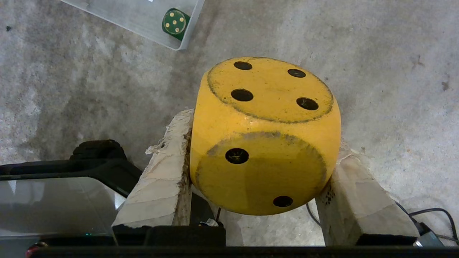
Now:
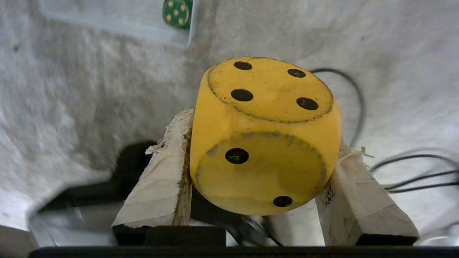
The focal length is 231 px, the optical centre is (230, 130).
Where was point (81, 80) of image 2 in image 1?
[64, 70]
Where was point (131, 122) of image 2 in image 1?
[101, 122]
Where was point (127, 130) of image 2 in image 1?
[94, 130]
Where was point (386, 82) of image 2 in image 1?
[346, 121]
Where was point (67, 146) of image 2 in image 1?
[20, 137]
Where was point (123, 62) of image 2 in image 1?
[113, 61]
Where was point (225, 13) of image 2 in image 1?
[216, 37]
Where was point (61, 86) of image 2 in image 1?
[40, 72]
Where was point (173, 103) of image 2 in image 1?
[150, 109]
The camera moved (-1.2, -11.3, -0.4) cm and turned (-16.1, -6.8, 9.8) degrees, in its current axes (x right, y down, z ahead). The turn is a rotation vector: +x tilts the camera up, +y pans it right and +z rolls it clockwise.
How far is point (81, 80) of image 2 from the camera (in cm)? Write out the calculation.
In image 1: (64, 70)
Lens distortion: small
With the camera's turn undone = (64, 70) rotated by (16.1, 6.8, -9.8) degrees = (76, 31)
Shift in y = 31 − 80 = -49 px
Pixels from centre = 31 − 130 = -99 px
Depth = (focal length × move down − pixels from centre × move ahead) ÷ shift = (231 × (-11.3) − (-99) × (-0.4)) ÷ (-49) = (-2610.3 − 39.6) ÷ (-49) = -2649.9 ÷ (-49) = 54.1 cm
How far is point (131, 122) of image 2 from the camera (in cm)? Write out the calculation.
In image 1: (101, 122)
Lens distortion: small
With the camera's turn undone = (101, 122) rotated by (16.1, 6.8, -9.8) degrees = (126, 77)
Shift in y = 77 − 122 = -45 px
Pixels from centre = 77 − 130 = -53 px
Depth = (focal length × move down − pixels from centre × move ahead) ÷ shift = (231 × (-11.3) − (-53) × (-0.4)) ÷ (-45) = (-2610.3 − 21.2) ÷ (-45) = -2631.5 ÷ (-45) = 58.5 cm
